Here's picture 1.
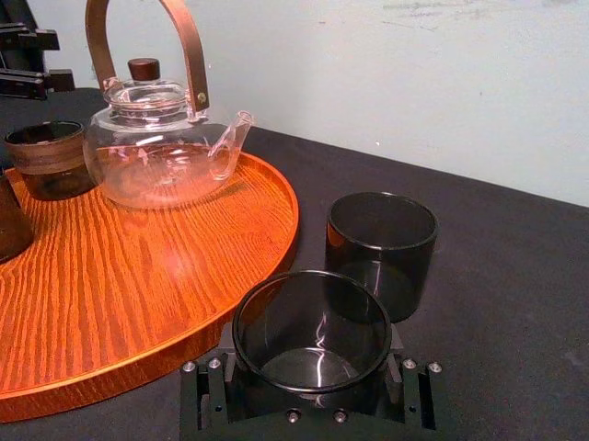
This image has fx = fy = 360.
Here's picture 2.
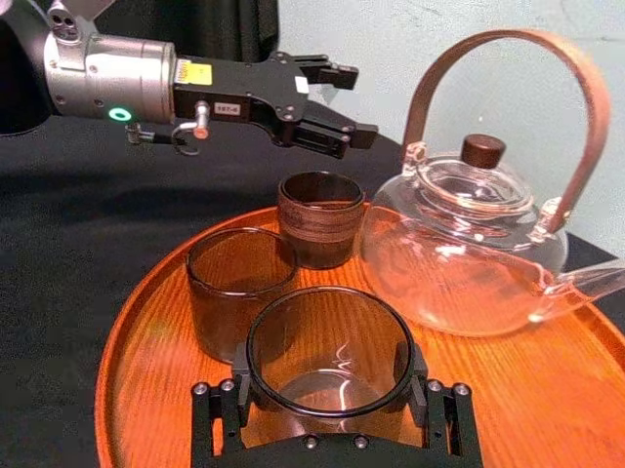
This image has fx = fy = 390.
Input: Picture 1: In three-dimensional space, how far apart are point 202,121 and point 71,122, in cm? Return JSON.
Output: {"estimate_cm": 16.3}
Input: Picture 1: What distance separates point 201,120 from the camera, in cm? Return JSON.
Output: {"estimate_cm": 31.5}
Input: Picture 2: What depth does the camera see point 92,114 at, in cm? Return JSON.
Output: {"estimate_cm": 27.3}
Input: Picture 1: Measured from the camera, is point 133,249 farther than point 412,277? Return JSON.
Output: {"estimate": true}
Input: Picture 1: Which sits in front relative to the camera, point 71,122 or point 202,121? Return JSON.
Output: {"estimate": "point 202,121"}
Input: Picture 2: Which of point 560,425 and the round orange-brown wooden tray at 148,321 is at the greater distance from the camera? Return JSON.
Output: {"estimate": "round orange-brown wooden tray at 148,321"}
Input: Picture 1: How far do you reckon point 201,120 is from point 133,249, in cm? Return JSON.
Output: {"estimate_cm": 12.3}
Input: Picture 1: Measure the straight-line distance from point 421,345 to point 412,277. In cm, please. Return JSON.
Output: {"estimate_cm": 4.1}
